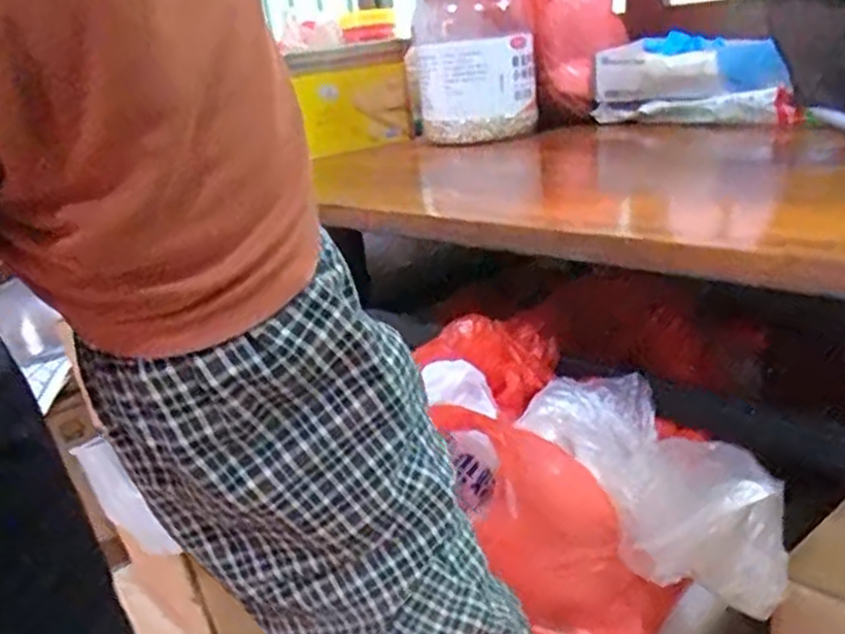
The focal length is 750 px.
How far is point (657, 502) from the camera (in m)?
0.44
